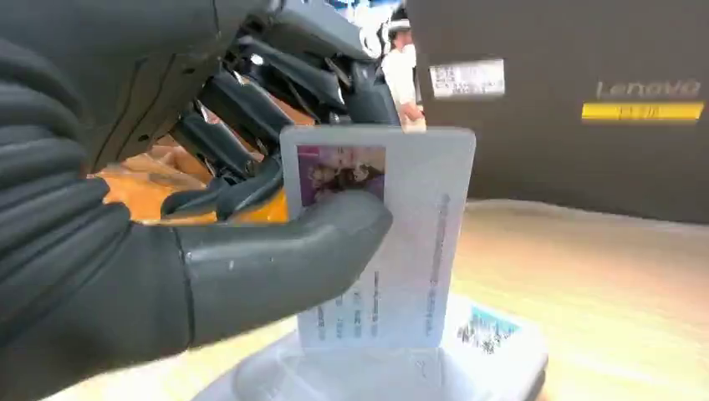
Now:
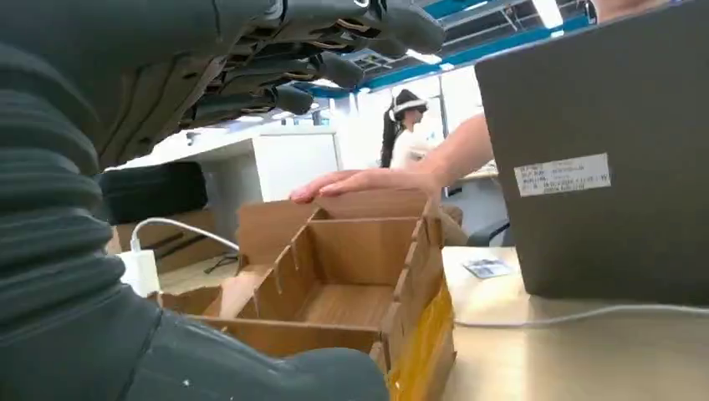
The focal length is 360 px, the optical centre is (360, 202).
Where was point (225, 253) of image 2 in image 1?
hidden
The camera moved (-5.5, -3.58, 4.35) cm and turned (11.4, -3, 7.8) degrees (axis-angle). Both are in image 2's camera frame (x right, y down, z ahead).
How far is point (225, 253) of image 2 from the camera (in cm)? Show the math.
In image 1: hidden, so can't triangulate
Depth: about 81.3 cm
